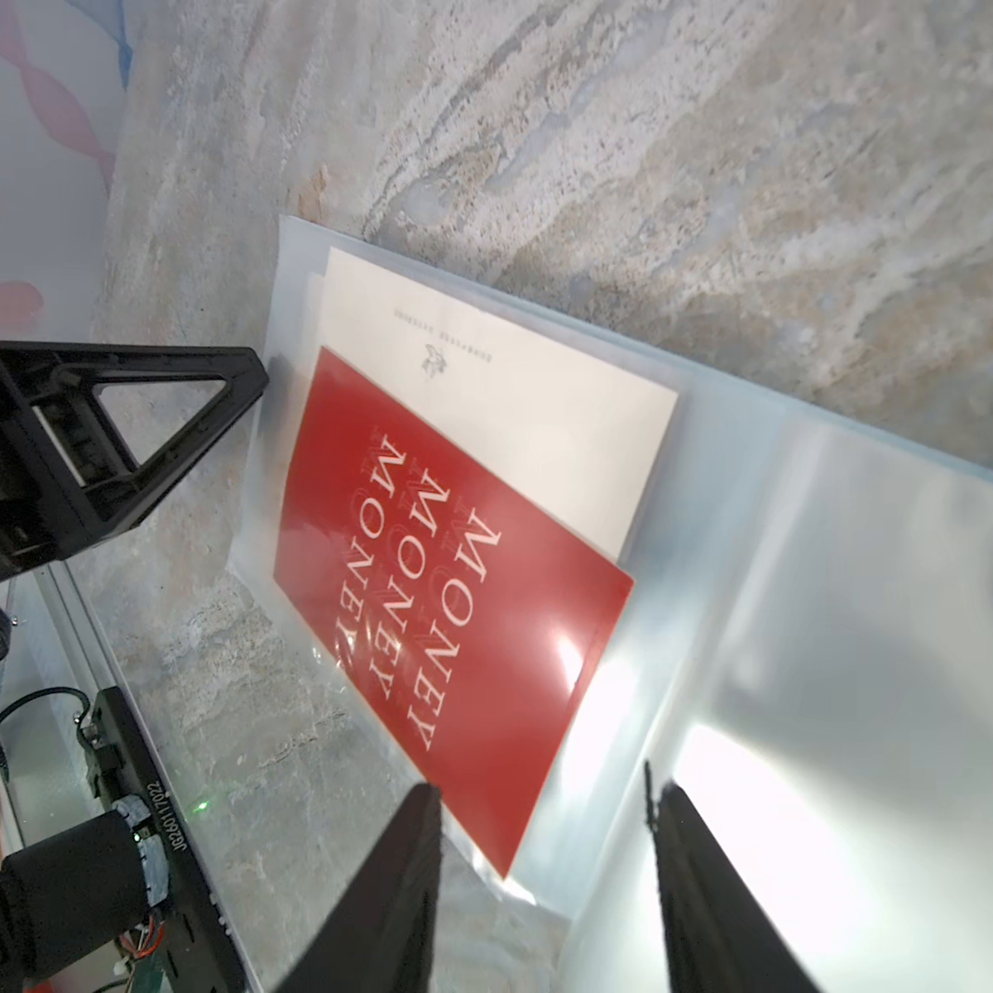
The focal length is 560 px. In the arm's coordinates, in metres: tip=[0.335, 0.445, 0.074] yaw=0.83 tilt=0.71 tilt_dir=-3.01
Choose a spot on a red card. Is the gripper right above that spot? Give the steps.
Red card: at (462, 605)
Spot straight below the gripper: (664, 720)
Offset right in the picture ≈ -0.059 m
Offset up in the picture ≈ 0.020 m
Picture right, in the arm's axes = (cos(yaw), sin(yaw)) = (cos(0.83), sin(0.83)) = (0.675, 0.738)
Picture up, in the arm's axes = (-sin(yaw), cos(yaw)) = (-0.738, 0.675)
Move = offset right * picture right + offset up * picture up = -0.059 * (0.675, 0.738) + 0.020 * (-0.738, 0.675) = (-0.055, -0.030) m
Target = tip + move = (0.335, 0.445) + (-0.055, -0.030) = (0.280, 0.415) m
Length of the move = sqrt((-0.055)^2 + (-0.030)^2) = 0.063 m
Lined up (within 0.02 m)? 0.063 >= 0.02, so no
